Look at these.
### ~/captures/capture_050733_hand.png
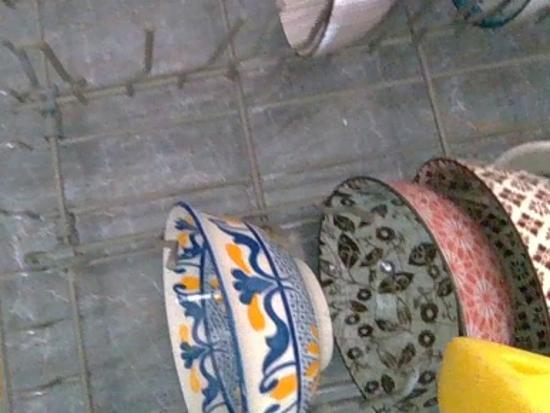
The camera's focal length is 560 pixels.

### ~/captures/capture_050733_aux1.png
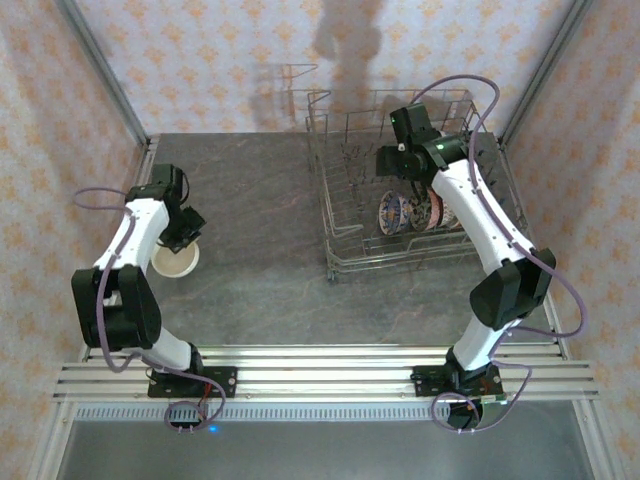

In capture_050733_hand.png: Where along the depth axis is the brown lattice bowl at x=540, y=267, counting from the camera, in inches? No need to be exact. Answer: 8 inches
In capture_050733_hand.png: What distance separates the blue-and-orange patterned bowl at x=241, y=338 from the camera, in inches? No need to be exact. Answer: 8 inches
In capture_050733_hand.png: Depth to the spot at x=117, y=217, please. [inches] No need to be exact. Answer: 13 inches
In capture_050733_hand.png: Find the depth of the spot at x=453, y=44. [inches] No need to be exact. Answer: 15 inches
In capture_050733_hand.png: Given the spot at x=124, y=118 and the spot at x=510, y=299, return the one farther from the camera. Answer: the spot at x=124, y=118
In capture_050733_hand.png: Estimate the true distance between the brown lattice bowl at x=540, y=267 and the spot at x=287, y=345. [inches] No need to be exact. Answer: 4 inches
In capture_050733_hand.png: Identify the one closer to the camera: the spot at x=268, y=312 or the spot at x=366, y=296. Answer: the spot at x=268, y=312
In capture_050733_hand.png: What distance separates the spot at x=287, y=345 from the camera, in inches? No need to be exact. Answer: 9 inches
